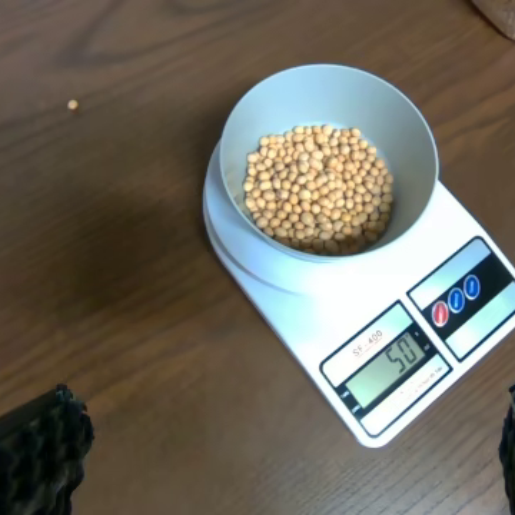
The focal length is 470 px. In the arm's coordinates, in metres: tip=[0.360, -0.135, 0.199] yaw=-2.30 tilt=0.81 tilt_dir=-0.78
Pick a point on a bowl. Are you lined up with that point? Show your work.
Bowl: at (326, 175)
Where the gripper would land if lowered straight down: (277, 425)
Offset right in the image ≈ 0.025 m
Offset up in the image ≈ 0.144 m
Image right, in the arm's axes = (cos(yaw), sin(yaw)) = (cos(-2.30), sin(-2.30)) = (-0.666, -0.746)
Image up, in the arm's axes = (-sin(yaw), cos(yaw)) = (0.746, -0.666)
Move = offset right · image right + offset up · image up = 0.025 · (-0.666, -0.746) + 0.144 · (0.746, -0.666) = (0.091, -0.115) m
New position = tip + move = (0.360, -0.135) + (0.091, -0.115) = (0.451, -0.250) m
Length of the move = √(0.091² + (-0.115)²) = 0.147 m
Lined up (within 0.02 m)? 0.147 ≥ 0.02, so no
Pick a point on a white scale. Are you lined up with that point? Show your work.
White scale: at (412, 344)
Where the gripper would land if lowered straight down: (277, 425)
Offset right in the image ≈ 0.083 m
Offset up in the image ≈ 0.048 m
Image right, in the arm's axes = (cos(yaw), sin(yaw)) = (cos(-2.30), sin(-2.30)) = (-0.666, -0.746)
Image up, in the arm's axes = (-sin(yaw), cos(yaw)) = (0.746, -0.666)
Move = offset right · image right + offset up · image up = 0.083 · (-0.666, -0.746) + 0.048 · (0.746, -0.666) = (-0.019, -0.094) m
New position = tip + move = (0.360, -0.135) + (-0.019, -0.094) = (0.341, -0.229) m
Length of the move = √((-0.019)² + (-0.094)²) = 0.096 m
Lined up (within 0.02 m)? 0.096 ≥ 0.02, so no
